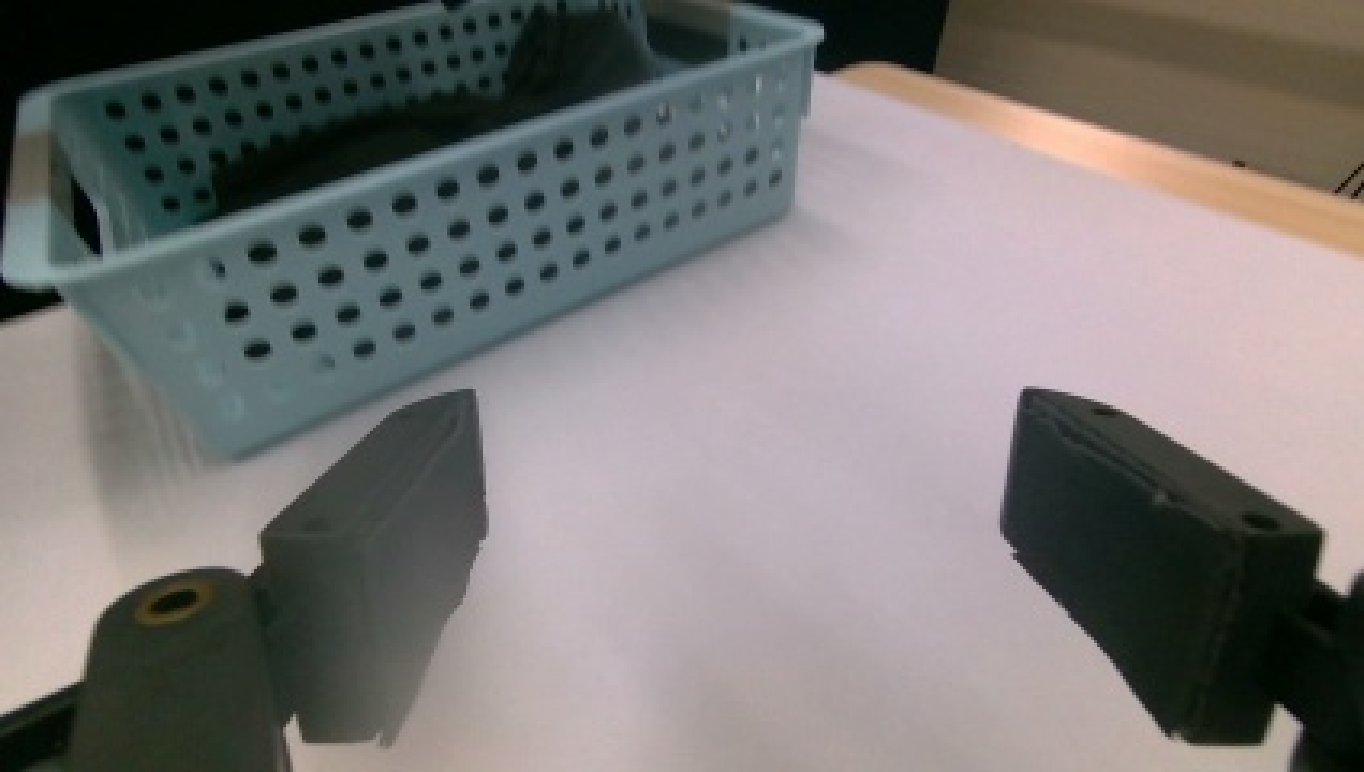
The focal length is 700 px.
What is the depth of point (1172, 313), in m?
0.270
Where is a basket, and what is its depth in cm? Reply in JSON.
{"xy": [484, 242], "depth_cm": 25.1}
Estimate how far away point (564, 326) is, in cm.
29.1
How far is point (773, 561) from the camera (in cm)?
20.4
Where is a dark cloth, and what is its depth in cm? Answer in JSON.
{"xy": [580, 49], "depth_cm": 40.0}
